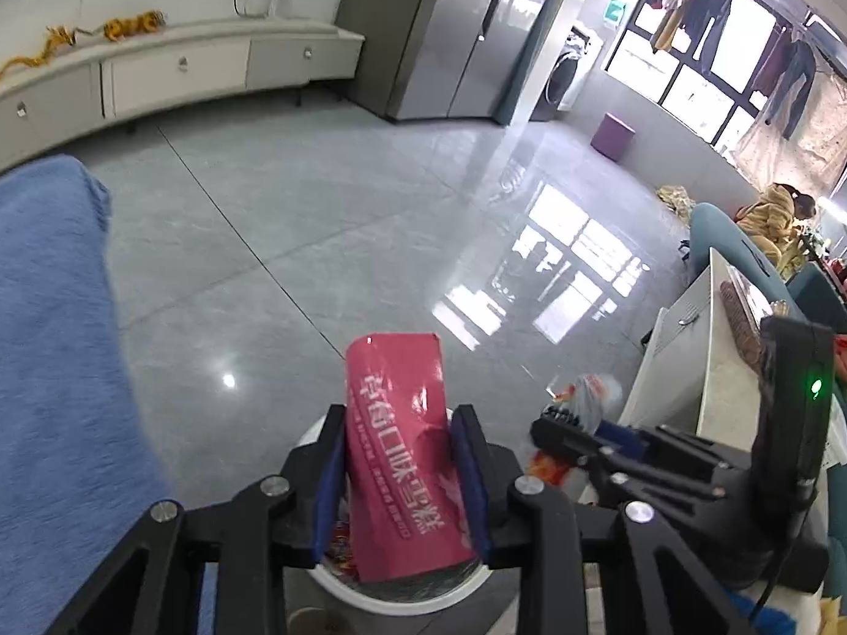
### Locate the white-rimmed trash bin with one point.
407,599

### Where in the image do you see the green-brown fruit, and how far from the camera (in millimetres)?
I can't spot any green-brown fruit.

### Can you see a grey fridge?
Yes

